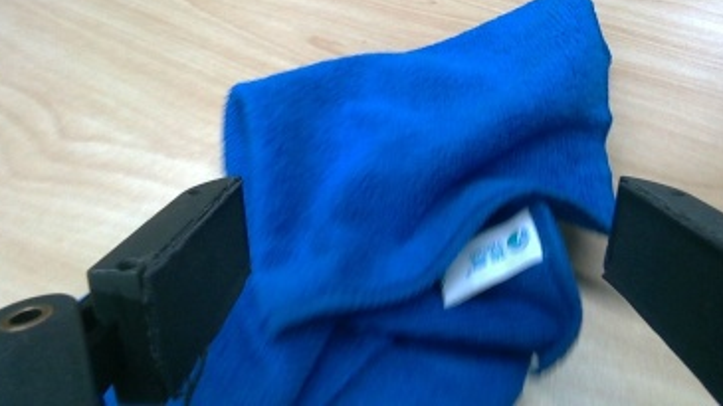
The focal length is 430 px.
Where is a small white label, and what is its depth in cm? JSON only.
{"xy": [492, 258], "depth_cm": 13.2}
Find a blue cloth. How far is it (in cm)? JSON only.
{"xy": [416, 189], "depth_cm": 13.9}
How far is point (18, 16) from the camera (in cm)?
25.1
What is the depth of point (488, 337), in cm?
13.1
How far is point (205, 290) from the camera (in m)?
0.075
